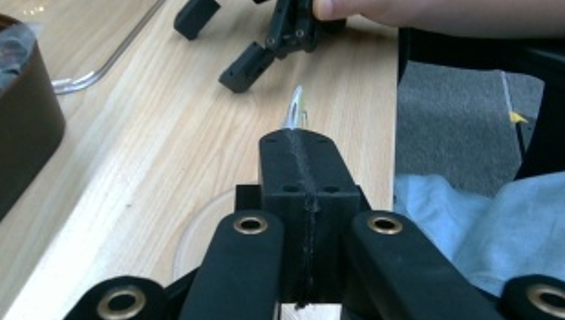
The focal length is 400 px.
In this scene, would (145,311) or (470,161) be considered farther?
(470,161)

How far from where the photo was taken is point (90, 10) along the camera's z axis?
35.1 centimetres

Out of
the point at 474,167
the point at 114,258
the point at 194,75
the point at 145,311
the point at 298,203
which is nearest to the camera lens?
the point at 145,311

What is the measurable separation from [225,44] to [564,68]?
288 mm

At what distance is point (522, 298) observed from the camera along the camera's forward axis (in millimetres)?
61

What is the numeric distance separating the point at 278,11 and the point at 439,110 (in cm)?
111.1

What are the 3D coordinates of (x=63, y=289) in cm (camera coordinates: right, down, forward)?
(-11.4, 6.7, 19.7)

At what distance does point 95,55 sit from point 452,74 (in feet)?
4.394

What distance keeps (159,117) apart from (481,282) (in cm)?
23.8

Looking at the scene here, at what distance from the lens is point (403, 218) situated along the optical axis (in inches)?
3.30

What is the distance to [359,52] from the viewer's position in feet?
1.220

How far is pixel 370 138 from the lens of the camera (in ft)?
0.994

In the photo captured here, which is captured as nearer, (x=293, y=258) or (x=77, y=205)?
(x=293, y=258)

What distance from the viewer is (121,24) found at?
344 mm

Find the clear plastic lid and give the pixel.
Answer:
[116,19]

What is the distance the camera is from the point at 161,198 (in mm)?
241

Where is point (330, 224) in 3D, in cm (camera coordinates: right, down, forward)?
(1.1, 1.5, 9.0)

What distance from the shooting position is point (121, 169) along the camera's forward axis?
250 millimetres
